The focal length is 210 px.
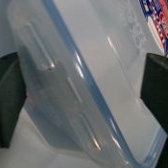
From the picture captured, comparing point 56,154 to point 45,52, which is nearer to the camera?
point 45,52

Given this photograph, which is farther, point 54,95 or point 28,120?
point 28,120

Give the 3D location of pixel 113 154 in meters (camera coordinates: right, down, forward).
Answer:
(0.013, 0.032, 0.098)

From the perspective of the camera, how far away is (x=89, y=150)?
0.328ft

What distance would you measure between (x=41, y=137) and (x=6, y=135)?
7.2 centimetres

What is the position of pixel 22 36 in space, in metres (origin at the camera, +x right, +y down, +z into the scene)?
(-0.027, -0.020, 0.088)

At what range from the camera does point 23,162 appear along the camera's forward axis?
133mm

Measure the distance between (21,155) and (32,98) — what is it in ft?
0.150

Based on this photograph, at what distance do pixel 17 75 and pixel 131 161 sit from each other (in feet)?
0.215

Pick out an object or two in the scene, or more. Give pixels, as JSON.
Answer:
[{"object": "lidded container", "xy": [97, 54]}]

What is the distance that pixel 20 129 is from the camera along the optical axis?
0.462 feet

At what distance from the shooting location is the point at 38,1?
0.078 meters

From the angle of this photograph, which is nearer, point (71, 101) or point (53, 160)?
point (71, 101)

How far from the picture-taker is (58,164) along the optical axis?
14.7 cm

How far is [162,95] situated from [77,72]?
4.0 cm

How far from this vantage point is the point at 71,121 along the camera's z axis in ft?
0.319

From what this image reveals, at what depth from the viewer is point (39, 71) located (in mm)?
93

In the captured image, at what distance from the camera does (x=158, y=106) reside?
0.098 metres
